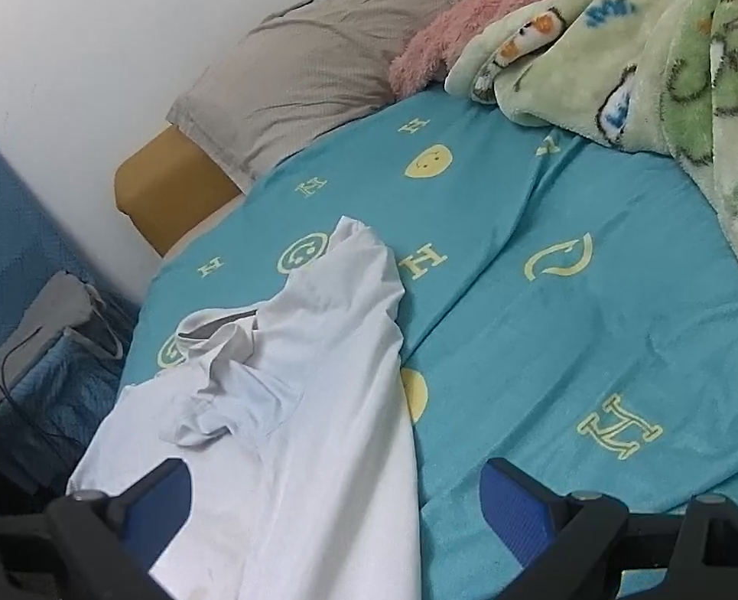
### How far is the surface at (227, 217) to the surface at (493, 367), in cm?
70.1 centimeters

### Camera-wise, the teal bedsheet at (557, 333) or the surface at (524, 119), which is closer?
the teal bedsheet at (557, 333)

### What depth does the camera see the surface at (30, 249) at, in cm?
122.0 centimeters

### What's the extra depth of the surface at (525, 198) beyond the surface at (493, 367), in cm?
14.3 centimeters

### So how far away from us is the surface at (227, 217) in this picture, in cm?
98.5 centimeters

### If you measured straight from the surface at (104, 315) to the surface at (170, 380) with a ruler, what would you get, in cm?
67.6 centimeters

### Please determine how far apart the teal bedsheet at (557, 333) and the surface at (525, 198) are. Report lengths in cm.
18.9 centimeters

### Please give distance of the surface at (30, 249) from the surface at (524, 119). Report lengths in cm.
116.9 centimeters

